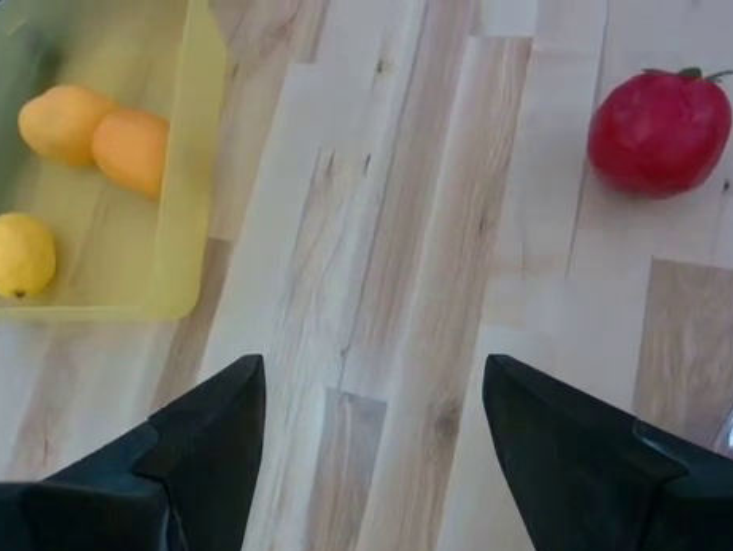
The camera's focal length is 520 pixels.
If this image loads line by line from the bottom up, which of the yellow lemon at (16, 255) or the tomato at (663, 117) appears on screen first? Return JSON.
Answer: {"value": "the yellow lemon"}
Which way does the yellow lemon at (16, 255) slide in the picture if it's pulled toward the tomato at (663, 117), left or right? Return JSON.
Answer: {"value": "right"}
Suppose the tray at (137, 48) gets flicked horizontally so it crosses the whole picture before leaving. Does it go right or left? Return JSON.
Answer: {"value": "right"}
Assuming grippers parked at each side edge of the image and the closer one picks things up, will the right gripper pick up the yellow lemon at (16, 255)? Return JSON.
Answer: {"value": "no"}
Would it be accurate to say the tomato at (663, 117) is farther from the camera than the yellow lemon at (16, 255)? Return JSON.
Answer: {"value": "no"}
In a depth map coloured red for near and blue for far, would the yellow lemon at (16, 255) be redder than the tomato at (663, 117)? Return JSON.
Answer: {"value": "no"}
